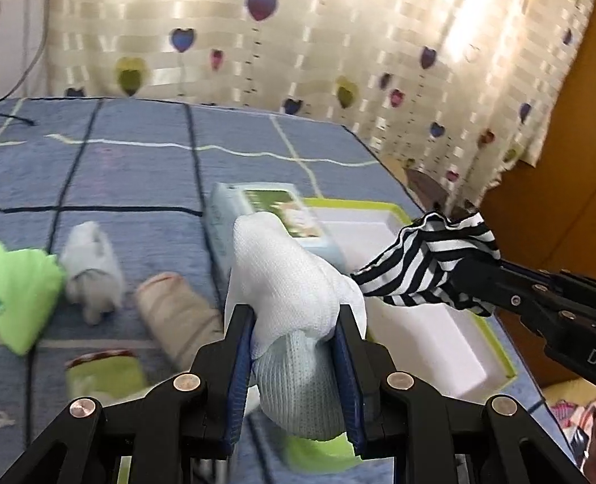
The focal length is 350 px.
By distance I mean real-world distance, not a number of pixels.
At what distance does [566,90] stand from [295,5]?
0.849 meters

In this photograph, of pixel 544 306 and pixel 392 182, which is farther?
pixel 392 182

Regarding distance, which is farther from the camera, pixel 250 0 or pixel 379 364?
pixel 250 0

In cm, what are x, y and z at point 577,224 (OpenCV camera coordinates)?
(82.2, -4.1, 78.3)

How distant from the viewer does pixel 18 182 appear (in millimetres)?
310

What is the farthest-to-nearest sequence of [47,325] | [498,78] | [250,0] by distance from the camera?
[498,78] → [250,0] → [47,325]

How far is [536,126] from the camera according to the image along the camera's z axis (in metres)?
0.851

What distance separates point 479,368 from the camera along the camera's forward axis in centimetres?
32.7

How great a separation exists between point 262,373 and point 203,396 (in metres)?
0.038

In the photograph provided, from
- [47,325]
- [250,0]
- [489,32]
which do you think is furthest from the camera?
[489,32]

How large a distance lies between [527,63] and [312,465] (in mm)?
1066

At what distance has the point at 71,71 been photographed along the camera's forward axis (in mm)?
462

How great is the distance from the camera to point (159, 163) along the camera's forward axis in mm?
427

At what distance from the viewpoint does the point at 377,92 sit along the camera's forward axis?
74.3 cm

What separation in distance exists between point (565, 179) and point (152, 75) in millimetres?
1107

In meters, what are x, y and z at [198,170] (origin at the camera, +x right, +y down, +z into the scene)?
(-0.132, -0.095, 0.444)

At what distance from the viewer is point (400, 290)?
174 mm

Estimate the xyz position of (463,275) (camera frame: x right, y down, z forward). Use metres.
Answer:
(0.082, 0.017, 0.159)

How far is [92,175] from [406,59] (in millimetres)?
748

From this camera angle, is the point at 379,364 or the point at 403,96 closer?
the point at 379,364

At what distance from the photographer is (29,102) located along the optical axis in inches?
17.08

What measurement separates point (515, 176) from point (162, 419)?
1.190 metres

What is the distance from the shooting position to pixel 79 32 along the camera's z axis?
1.420 feet
